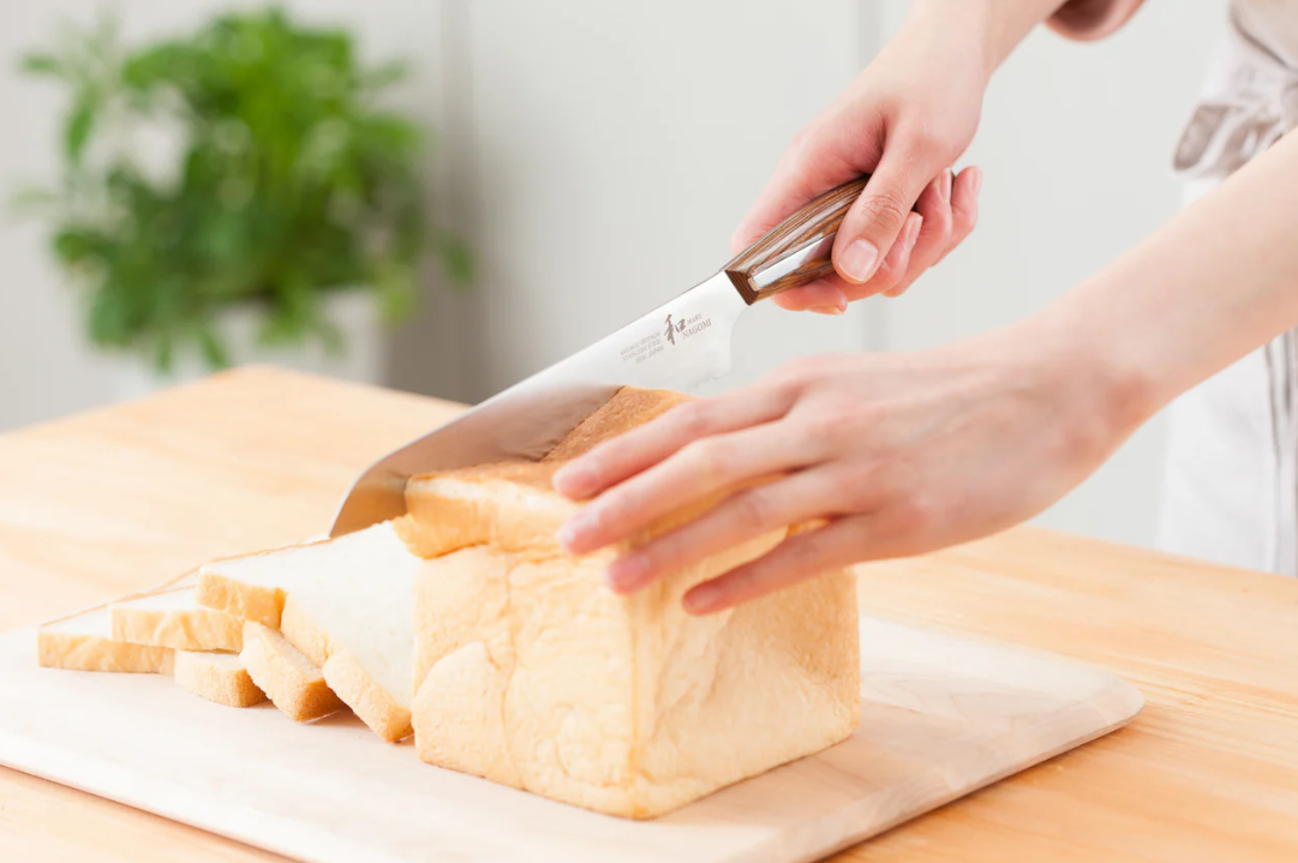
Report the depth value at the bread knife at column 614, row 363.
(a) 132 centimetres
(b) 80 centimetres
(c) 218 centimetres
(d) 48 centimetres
b
